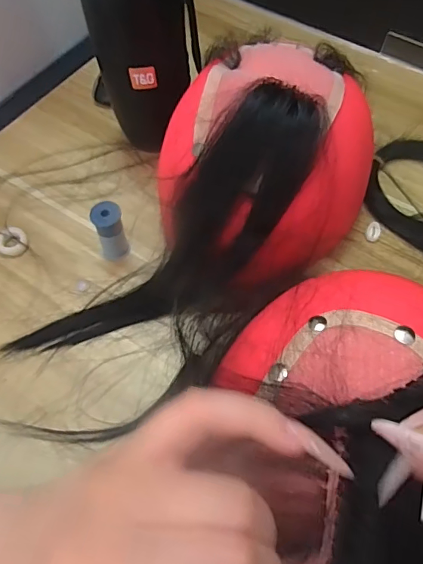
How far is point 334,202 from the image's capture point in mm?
306

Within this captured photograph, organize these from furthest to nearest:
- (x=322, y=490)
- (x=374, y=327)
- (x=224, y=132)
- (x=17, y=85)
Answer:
(x=17, y=85)
(x=224, y=132)
(x=374, y=327)
(x=322, y=490)

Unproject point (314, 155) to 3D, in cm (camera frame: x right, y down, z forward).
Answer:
(6.5, -8.0, 28.8)

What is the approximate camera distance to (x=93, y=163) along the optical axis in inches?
16.78

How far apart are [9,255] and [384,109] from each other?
1.230 ft

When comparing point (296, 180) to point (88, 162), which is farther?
point (88, 162)

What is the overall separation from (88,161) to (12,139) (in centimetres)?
7.7

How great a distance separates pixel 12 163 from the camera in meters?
0.419

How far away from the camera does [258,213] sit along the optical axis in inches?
11.74

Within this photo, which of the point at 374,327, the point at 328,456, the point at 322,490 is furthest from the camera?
the point at 374,327

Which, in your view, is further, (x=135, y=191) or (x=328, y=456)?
(x=135, y=191)

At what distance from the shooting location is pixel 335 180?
0.297 meters

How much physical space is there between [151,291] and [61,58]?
30.0 centimetres

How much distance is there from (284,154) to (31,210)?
0.739 feet

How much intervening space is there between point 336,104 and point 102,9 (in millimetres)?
173

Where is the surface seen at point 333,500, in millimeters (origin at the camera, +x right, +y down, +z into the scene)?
(51, 90, 202)

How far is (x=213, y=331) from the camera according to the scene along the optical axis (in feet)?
1.039

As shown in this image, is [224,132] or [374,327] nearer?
[374,327]

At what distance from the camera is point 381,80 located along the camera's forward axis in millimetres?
474

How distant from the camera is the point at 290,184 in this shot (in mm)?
294

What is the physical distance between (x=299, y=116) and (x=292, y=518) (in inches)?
8.60

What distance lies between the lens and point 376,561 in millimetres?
195

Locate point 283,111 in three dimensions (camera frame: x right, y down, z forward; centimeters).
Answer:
(4.5, -10.7, 28.5)
